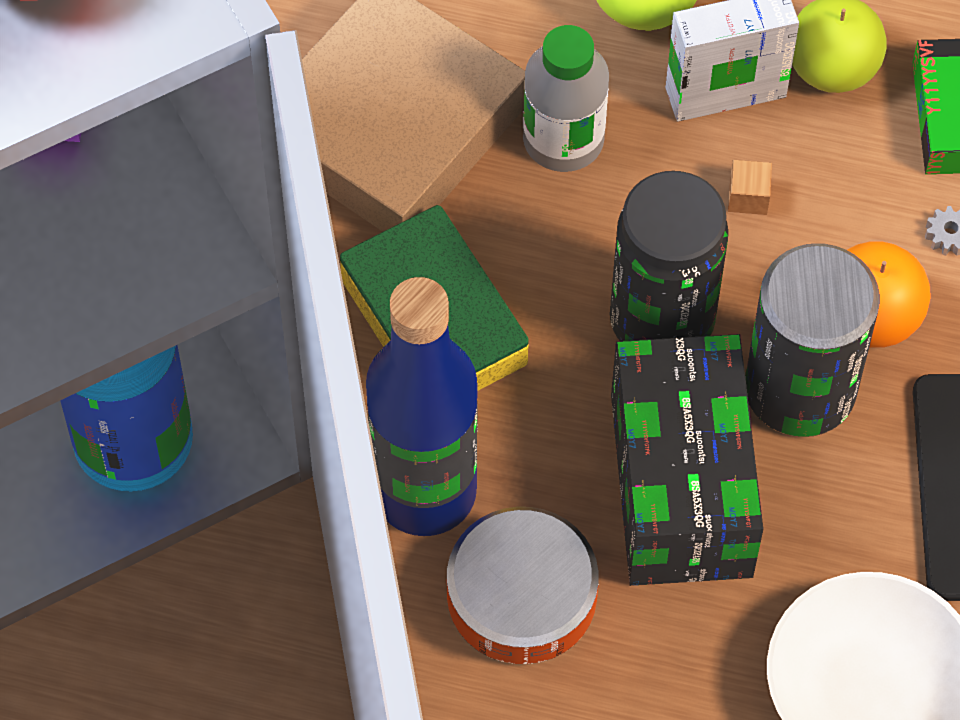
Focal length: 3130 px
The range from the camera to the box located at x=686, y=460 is 174 cm.
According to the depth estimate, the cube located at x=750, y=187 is 187 cm from the camera.
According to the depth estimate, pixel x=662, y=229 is 174 cm from the camera.
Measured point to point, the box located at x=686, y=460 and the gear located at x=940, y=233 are 25 cm apart.
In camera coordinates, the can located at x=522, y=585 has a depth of 175 cm.
